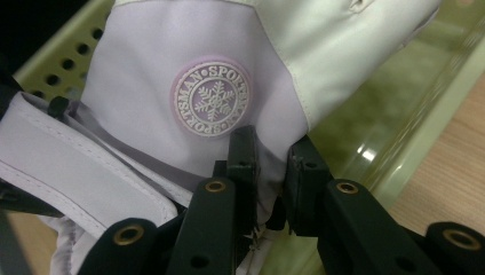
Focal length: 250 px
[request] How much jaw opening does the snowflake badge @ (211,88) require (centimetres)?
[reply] 2.8 cm
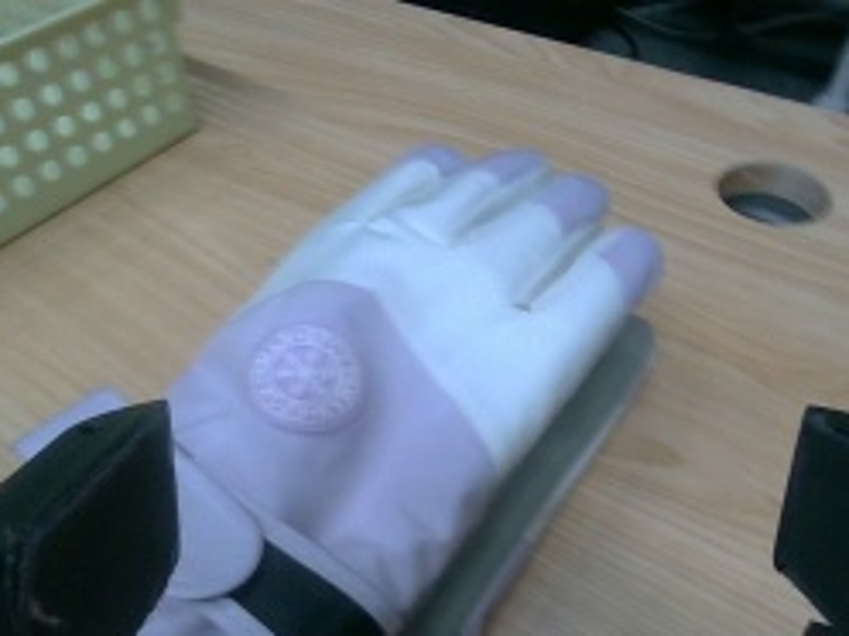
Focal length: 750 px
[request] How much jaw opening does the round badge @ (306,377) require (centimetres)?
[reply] 2.6 cm
